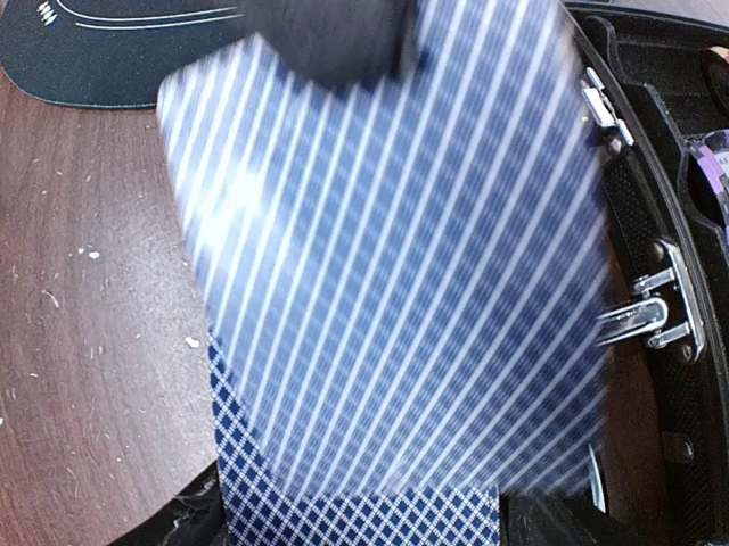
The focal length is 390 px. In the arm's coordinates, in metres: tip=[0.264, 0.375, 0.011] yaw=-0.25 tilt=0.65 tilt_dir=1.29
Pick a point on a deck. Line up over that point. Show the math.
Deck: pixel (353, 521)
Spot straight below the gripper: (376, 477)
Error right in the picture: about -0.005 m
Error up in the picture: about -0.005 m
Picture right, in the arm's axes = (cos(yaw), sin(yaw)) = (cos(-0.25), sin(-0.25)) = (0.969, -0.247)
Picture up, in the arm's axes = (-sin(yaw), cos(yaw)) = (0.247, 0.969)
Move = error right * picture right + error up * picture up = -0.005 * (0.969, -0.247) + (-0.005) * (0.247, 0.969) = (-0.006, -0.004) m
Target = tip + move = (0.264, 0.375) + (-0.006, -0.004) = (0.258, 0.371) m
Distance to move = sqrt((-0.006)^2 + (-0.004)^2) = 0.007 m
Lined up to begin with (within 0.02 m)? 0.007 < 0.02, so yes
